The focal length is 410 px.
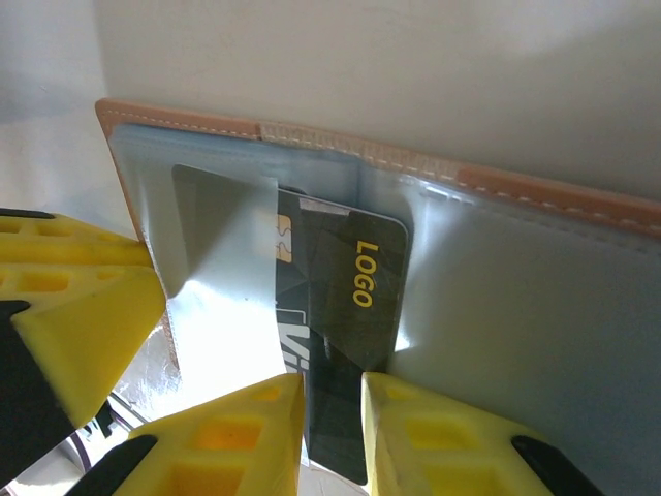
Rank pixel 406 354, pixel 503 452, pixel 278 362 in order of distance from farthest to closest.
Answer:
pixel 278 362 → pixel 406 354 → pixel 503 452

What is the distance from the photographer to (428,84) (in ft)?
0.203

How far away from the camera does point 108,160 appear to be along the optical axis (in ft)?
0.429

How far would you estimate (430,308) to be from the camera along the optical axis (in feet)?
0.250

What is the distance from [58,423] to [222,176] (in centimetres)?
7.0

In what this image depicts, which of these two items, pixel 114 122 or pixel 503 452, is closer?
pixel 503 452

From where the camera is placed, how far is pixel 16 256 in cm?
11.1

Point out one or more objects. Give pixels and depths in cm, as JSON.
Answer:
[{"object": "dark credit card", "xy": [351, 300], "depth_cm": 8.3}]

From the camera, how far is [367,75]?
67 mm

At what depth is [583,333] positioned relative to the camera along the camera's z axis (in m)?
0.062

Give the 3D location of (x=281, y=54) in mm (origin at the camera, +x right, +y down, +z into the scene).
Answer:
(-9, -36, 75)

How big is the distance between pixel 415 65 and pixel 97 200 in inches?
5.22

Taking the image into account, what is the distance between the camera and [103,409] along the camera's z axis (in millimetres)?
294

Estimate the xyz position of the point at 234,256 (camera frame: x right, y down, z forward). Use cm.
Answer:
(-2.3, 0.2, 10.1)

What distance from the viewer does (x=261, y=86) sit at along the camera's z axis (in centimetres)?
8.1

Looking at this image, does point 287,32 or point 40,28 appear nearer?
point 287,32

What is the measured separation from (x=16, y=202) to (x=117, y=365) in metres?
0.157

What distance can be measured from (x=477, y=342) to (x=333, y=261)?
3.1cm
